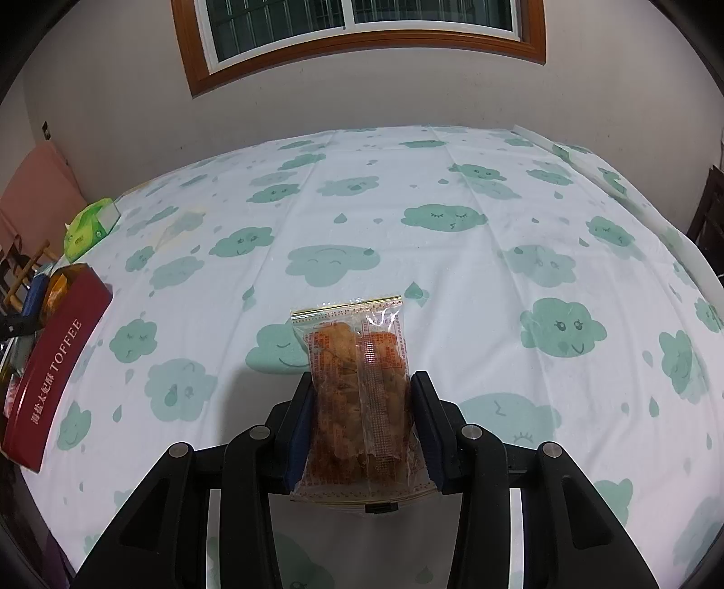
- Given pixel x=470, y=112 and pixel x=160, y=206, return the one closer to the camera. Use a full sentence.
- Of pixel x=470, y=112 and pixel x=160, y=206, the lower depth value goes to pixel x=160, y=206.
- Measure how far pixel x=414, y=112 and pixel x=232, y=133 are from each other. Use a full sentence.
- Measured in 3D, the distance from pixel x=414, y=112 to pixel x=232, y=133 is 84.0 cm.
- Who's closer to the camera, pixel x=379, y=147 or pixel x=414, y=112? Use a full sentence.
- When pixel x=379, y=147 and pixel x=414, y=112 are compared by distance to the camera, the closer is pixel x=379, y=147.
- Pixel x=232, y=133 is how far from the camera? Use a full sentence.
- From the viewpoint of this photo, pixel x=232, y=133 is 103.5 cm away.
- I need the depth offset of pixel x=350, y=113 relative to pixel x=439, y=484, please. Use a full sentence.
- From the camera, pixel x=350, y=113 is more distant than pixel x=439, y=484 by 88.4 cm.
